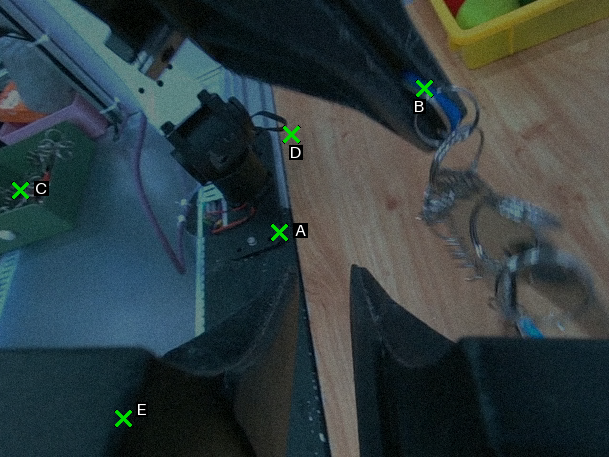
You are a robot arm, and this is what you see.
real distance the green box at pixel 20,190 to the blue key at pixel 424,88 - 84 centimetres
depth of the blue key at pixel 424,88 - 11 centimetres
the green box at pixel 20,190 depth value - 75 centimetres
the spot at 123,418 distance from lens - 3 centimetres
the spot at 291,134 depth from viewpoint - 57 centimetres
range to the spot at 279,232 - 48 centimetres
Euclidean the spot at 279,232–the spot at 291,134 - 16 centimetres
